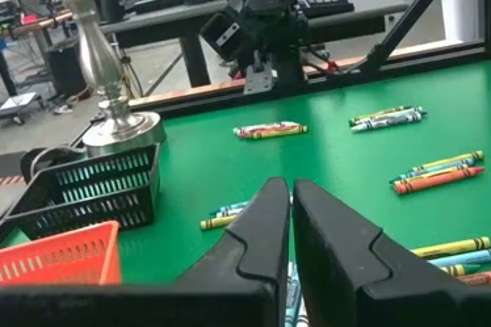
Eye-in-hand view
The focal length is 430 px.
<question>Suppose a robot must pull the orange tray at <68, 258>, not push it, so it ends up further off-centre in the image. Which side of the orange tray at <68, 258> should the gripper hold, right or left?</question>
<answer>left</answer>
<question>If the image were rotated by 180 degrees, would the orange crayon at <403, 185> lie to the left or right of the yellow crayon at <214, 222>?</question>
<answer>left</answer>
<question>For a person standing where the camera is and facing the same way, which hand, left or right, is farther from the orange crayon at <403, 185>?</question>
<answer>left</answer>
